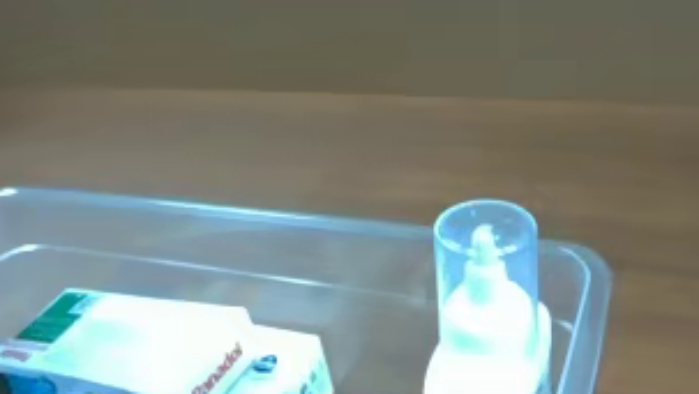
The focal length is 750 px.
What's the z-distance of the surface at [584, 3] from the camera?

Roughly 22.8 in.

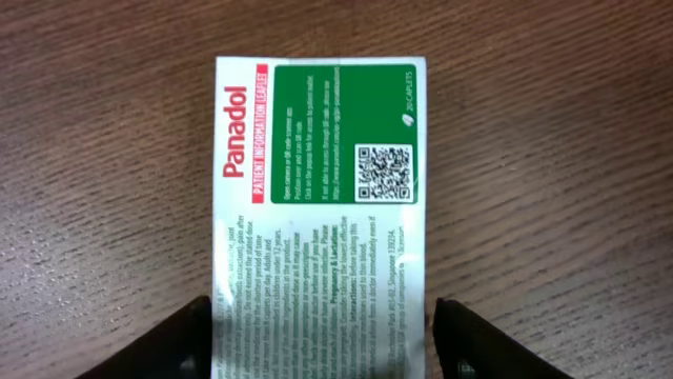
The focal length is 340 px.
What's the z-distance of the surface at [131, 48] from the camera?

Roughly 4.3 in.

